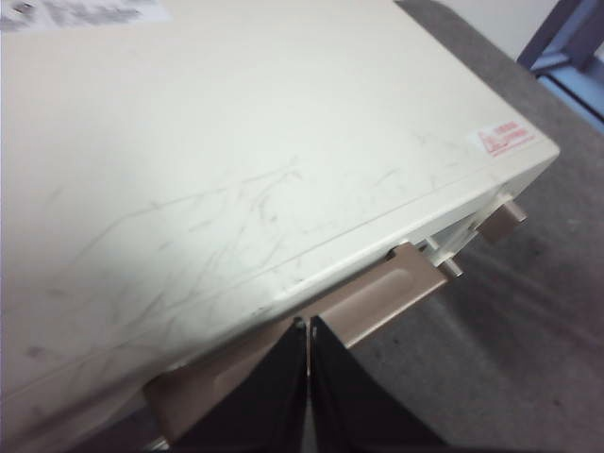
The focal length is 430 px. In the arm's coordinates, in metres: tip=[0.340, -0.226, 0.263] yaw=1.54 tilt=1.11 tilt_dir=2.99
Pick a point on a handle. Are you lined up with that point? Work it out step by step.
Handle: at (387, 298)
Going straight down, the gripper lands at: (293, 369)
Offset right in the picture ≈ 0.043 m
Offset up in the picture ≈ 0.040 m
Picture right, in the arm's axes = (cos(yaw), sin(yaw)) = (cos(1.54), sin(1.54)) = (0.031, 1.000)
Picture up, in the arm's axes = (-sin(yaw), cos(yaw)) = (-1.000, 0.031)
Move = offset right · picture right + offset up · picture up = 0.043 · (0.031, 1.000) + 0.040 · (-1.000, 0.031) = (-0.039, 0.044) m
Goal = tip + move = (0.340, -0.226) + (-0.039, 0.044) = (0.301, -0.182) m
Distance to move = √((-0.039)² + 0.044²) = 0.059 m
Lined up (within 0.02 m)? 0.059 ≥ 0.02, so no
